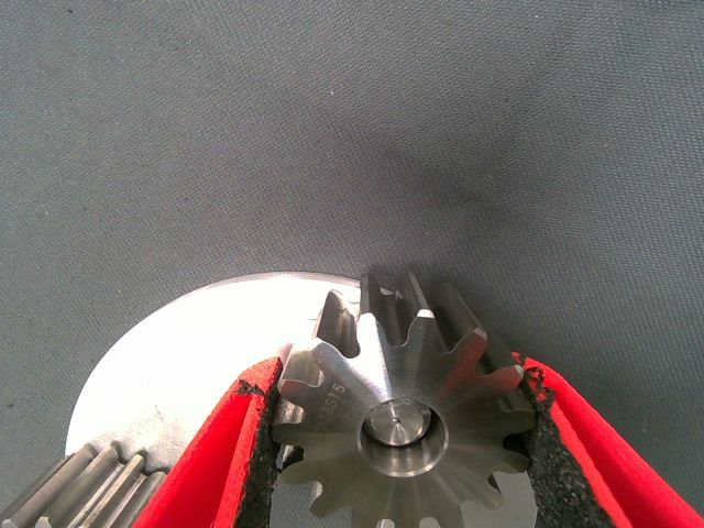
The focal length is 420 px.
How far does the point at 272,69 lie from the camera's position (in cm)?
10.0

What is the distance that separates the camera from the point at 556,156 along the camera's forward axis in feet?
0.343

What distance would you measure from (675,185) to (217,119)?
11.6cm

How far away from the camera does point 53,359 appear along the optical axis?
0.391ft

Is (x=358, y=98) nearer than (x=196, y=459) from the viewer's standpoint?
No

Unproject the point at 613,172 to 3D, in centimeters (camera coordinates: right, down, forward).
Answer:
(6.4, -2.2, 10.5)

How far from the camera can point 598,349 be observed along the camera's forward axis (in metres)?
0.115

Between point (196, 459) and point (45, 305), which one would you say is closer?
point (196, 459)

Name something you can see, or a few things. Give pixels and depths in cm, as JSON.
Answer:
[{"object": "smaller gear", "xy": [402, 422], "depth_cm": 8.0}, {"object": "plate", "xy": [177, 375], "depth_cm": 11.2}]

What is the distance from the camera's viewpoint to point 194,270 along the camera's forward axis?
0.111m

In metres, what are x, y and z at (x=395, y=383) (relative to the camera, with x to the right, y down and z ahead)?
(0.006, 0.022, 0.074)

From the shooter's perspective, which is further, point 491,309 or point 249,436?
point 491,309

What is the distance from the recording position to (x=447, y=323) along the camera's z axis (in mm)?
84

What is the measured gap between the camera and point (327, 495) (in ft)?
0.259

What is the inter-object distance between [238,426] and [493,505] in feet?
0.165

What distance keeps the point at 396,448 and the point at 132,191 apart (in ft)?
0.288

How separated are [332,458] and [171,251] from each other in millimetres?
67

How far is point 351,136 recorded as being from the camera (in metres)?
0.103
